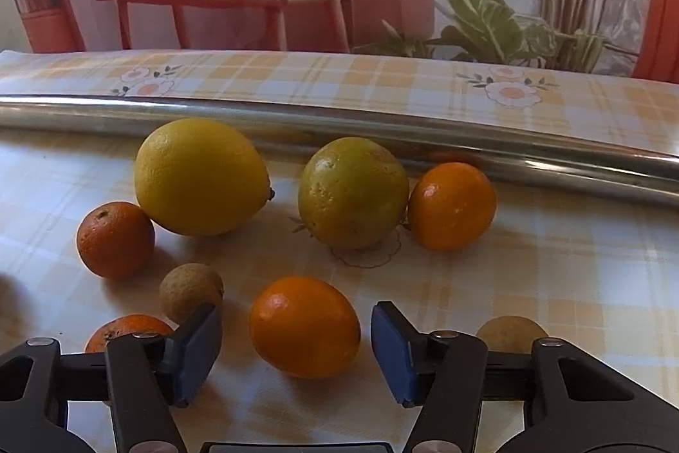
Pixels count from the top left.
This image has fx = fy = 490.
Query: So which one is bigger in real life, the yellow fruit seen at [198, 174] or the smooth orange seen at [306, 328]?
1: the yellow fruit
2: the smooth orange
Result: 1
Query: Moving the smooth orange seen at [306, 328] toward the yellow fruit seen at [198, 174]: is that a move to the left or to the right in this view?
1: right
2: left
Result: 2
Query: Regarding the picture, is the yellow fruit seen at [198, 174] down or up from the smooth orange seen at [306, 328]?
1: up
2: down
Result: 1
